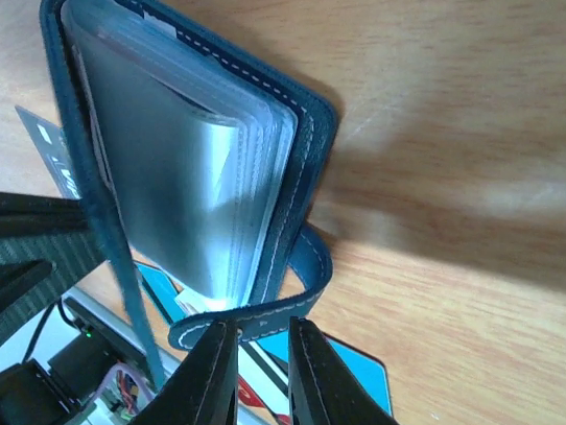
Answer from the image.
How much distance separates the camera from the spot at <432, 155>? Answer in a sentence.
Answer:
The spot at <432, 155> has a depth from the camera of 0.077m.
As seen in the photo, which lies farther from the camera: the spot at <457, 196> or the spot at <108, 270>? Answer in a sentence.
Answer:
Of the spot at <457, 196> and the spot at <108, 270>, the one sitting further away is the spot at <108, 270>.
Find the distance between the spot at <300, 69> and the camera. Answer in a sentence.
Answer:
The distance between the lens and the spot at <300, 69> is 0.084m.
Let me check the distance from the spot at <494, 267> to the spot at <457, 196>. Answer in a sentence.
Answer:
The Euclidean distance from the spot at <494, 267> to the spot at <457, 196> measures 0.017m.
